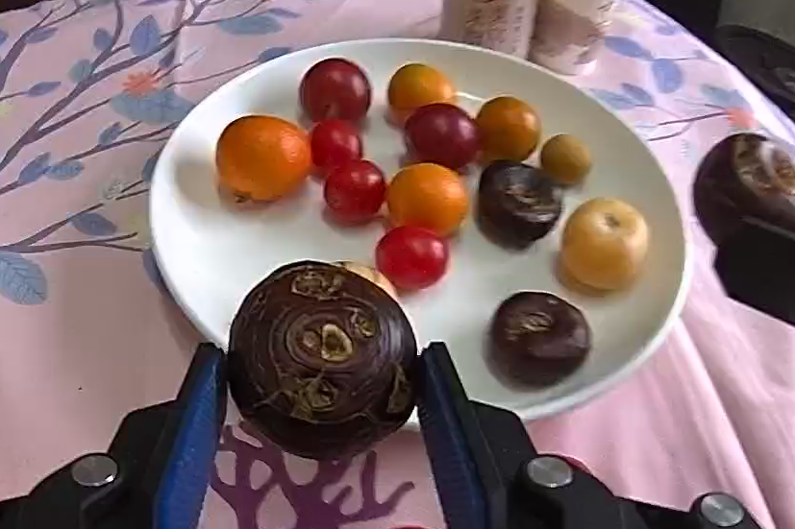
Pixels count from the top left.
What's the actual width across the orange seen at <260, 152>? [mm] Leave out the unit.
44

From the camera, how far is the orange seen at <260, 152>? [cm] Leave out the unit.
27.0

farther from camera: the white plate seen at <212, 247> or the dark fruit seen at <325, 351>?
white plate

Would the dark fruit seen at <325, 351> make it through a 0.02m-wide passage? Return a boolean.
false

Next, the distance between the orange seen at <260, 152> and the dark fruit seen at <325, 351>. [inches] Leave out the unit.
6.8

